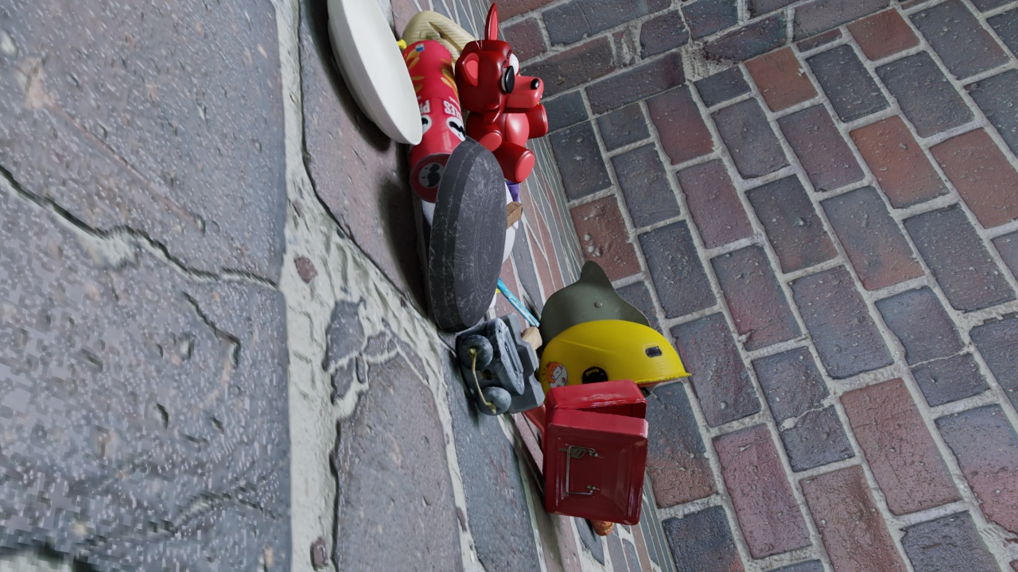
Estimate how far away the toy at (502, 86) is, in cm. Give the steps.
Endpoints: (493, 5), (520, 182)
True size ≈ 24.5 cm
Size in pixels = √((520 - 493)² + (182 - 5)²) = 179 px
Focal length ≈ 730 px
Distance from the camera = focal length · true size / size in pixels = 730 · 24.5 / 179 = 99.9 cm
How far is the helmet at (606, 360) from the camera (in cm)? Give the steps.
Endpoints: (539, 370), (682, 362)
True size ≈ 22.4 cm
Size in pixels = √((682 - 539)² + (370 - 362)²) = 143 px
Distance from the camera = focal length · true size / size in pixels = 730 · 22.4 / 143 = 114.3 cm
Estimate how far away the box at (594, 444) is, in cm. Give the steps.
Endpoints: (597, 382), (596, 520)
True size ≈ 17.7 cm
Size in pixels = √((597 - 596)² + (520 - 382)²) = 138 px
Distance from the camera = focal length · true size / size in pixels = 730 · 17.7 / 138 = 93.6 cm
